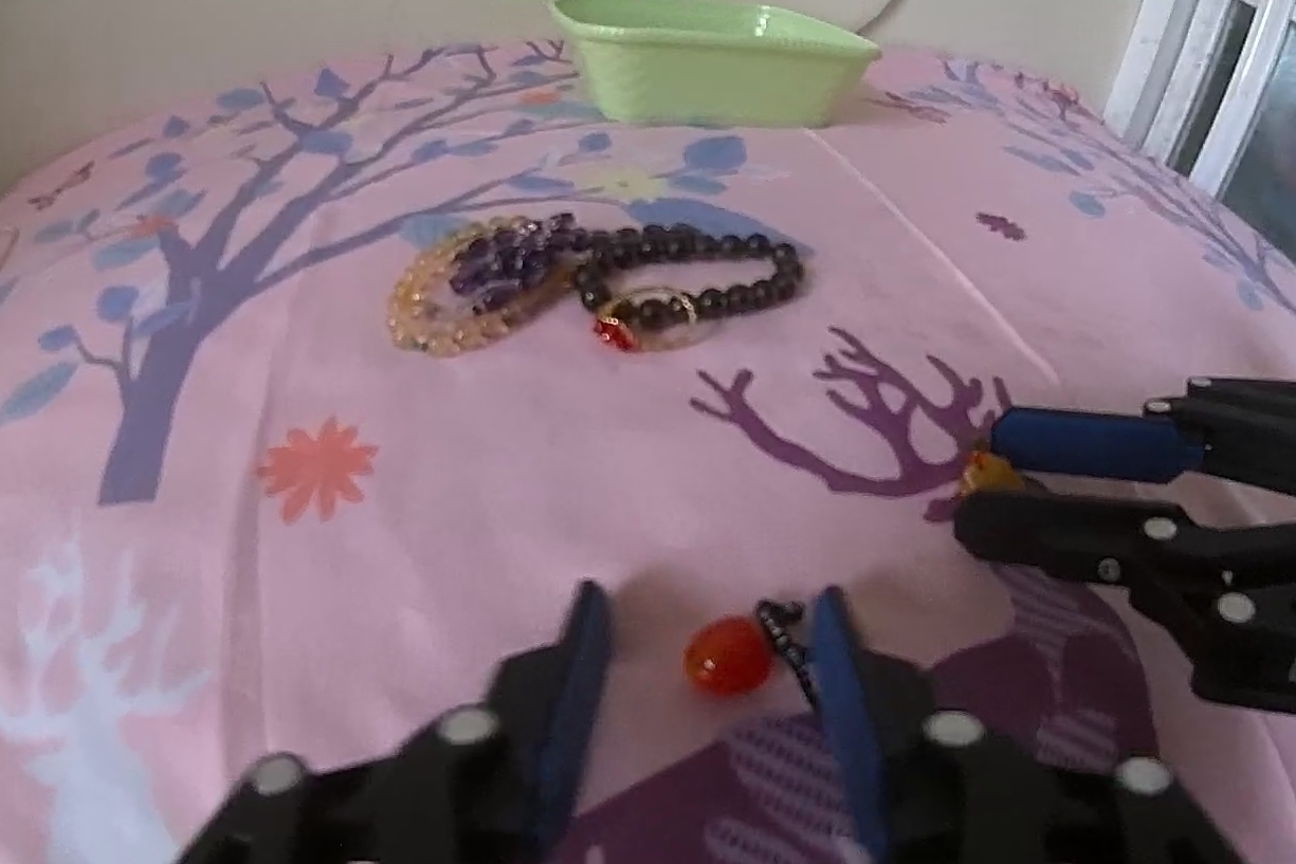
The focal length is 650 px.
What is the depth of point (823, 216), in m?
0.252
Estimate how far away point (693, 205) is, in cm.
24.2
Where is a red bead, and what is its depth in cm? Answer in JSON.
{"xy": [729, 660], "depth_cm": 11.5}
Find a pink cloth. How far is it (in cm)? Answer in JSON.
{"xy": [170, 526], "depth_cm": 11.9}
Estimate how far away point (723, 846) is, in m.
0.101
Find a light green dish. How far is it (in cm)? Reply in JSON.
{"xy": [653, 58], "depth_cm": 26.9}
